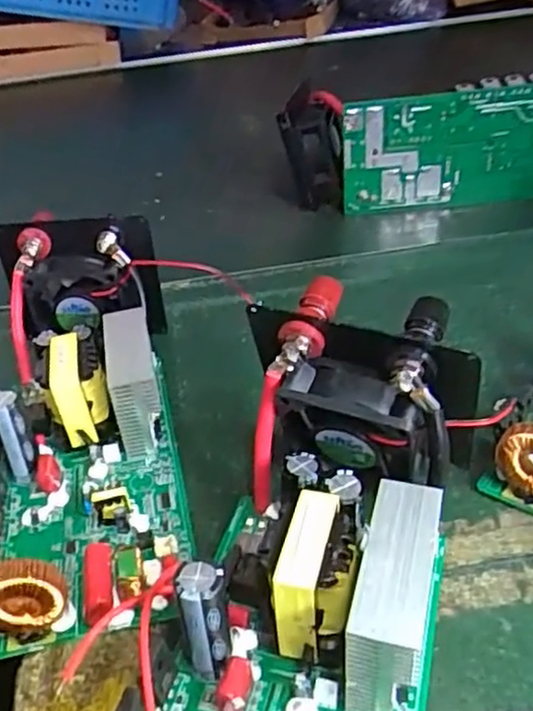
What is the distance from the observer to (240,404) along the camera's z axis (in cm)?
40.6

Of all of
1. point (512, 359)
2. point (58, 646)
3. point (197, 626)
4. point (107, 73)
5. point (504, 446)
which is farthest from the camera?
point (107, 73)

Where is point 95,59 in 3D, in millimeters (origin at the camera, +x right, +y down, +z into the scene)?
(-294, -507, 1165)

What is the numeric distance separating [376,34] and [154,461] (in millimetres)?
1035

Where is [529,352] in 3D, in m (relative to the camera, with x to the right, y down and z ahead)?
(0.155, -0.002, 0.420)

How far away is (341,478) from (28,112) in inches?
45.60

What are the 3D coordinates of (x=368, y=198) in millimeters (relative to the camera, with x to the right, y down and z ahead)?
(87, -135, 600)

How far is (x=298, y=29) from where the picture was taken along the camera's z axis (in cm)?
114.0

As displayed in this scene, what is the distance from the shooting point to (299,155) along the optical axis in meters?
0.58

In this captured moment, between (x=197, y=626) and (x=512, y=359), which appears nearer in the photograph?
(x=197, y=626)

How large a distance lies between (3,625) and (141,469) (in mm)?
105

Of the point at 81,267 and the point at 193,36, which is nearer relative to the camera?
the point at 81,267

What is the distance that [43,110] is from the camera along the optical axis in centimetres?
123.0

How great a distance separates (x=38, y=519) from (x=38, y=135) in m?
1.08

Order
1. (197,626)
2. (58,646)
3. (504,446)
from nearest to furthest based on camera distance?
(197,626) → (58,646) → (504,446)

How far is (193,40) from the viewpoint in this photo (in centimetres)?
119.1

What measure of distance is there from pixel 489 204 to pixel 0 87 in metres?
0.96

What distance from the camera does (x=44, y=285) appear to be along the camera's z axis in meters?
0.42

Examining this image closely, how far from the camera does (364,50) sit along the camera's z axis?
3.945 ft

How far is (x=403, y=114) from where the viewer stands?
0.56 m

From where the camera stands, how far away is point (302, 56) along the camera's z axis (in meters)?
1.20

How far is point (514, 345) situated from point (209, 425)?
18.8cm

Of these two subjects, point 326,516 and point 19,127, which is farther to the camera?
point 19,127
